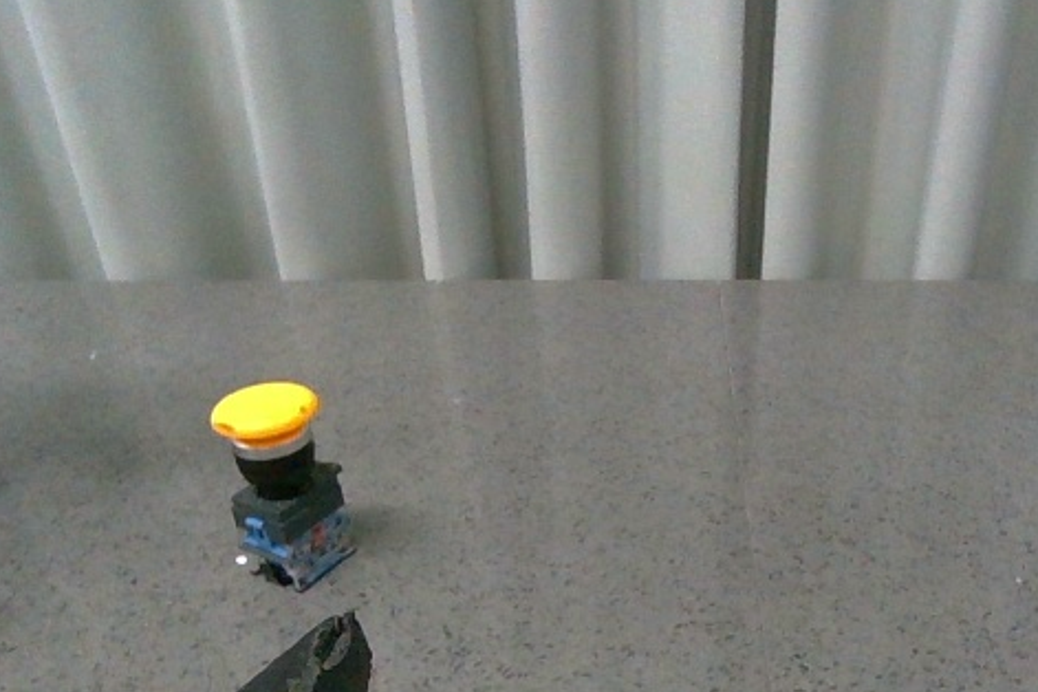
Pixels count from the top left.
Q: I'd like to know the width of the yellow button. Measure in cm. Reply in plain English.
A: Best guess: 3.8 cm.
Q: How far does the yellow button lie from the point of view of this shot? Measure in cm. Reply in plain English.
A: Depth: 32.0 cm.
